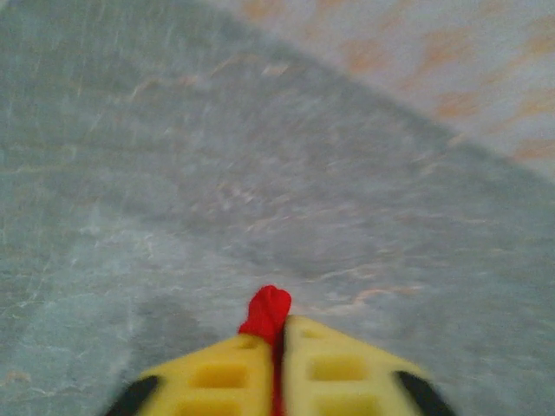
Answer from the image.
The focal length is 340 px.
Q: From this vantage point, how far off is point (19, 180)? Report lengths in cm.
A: 30.1 centimetres.
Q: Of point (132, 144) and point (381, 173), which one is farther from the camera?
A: Point (381, 173).
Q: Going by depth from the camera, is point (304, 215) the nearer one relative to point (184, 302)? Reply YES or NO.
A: NO.
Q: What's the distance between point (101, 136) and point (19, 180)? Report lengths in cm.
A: 8.0 centimetres.
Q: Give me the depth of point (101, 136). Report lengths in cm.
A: 33.3 centimetres.
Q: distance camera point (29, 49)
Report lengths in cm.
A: 33.4 centimetres.
